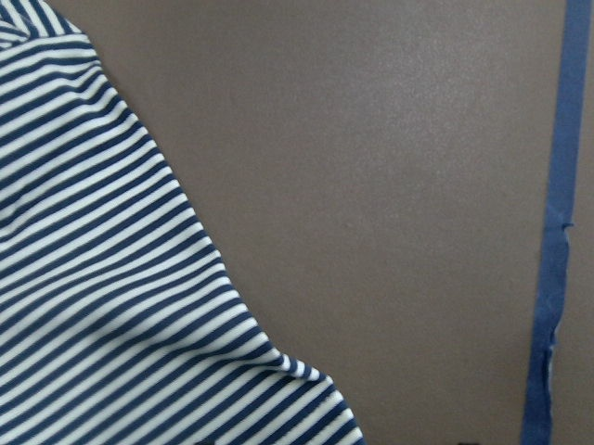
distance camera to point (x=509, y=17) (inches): 6.8
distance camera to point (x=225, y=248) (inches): 6.3
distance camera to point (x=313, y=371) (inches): 5.9
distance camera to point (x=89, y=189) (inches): 6.3
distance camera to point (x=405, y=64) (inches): 6.7
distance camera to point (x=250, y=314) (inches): 5.8
